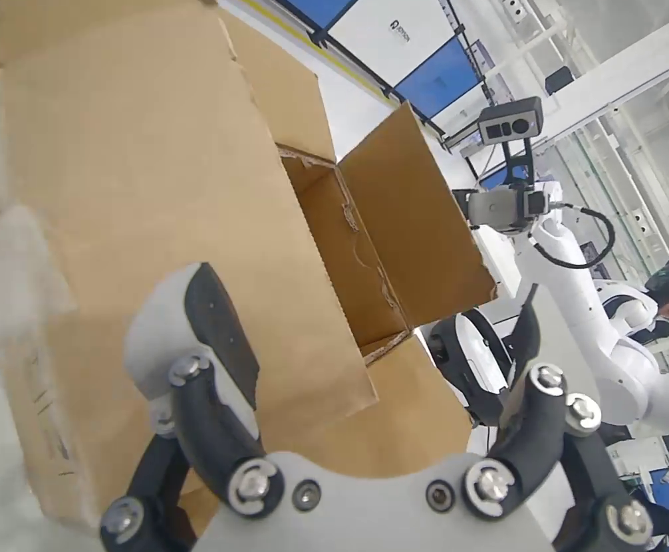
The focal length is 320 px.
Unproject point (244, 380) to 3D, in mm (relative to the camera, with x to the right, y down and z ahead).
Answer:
(-27, 31, 99)

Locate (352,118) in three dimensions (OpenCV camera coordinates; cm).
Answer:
(14.8, -130.3, 259.6)

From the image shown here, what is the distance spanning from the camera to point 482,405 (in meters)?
1.71

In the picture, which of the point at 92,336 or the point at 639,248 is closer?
the point at 92,336

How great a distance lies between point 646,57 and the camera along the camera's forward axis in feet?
10.18

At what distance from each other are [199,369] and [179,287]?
0.03 metres

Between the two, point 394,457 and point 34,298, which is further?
point 394,457

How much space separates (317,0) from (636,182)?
550.5 centimetres

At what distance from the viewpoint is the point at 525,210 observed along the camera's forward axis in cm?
31.8

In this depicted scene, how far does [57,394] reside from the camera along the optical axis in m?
0.14

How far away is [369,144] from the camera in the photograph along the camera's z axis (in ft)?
1.22

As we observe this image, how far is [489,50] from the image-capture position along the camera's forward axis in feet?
14.66

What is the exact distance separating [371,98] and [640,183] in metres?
4.75

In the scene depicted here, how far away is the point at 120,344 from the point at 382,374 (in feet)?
0.67

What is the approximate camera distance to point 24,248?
15.2 centimetres

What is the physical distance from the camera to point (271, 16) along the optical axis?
7.122ft

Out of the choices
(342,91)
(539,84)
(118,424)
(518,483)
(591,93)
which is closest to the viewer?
(518,483)

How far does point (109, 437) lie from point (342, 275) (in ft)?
0.96

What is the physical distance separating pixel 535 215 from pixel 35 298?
39.9 centimetres

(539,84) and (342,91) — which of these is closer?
(342,91)

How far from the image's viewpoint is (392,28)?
8.538 feet

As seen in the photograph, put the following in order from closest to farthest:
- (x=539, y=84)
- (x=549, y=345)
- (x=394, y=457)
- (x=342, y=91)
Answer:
(x=549, y=345) < (x=394, y=457) < (x=342, y=91) < (x=539, y=84)

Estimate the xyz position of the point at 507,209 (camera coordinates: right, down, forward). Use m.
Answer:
(0.191, -0.074, 0.331)
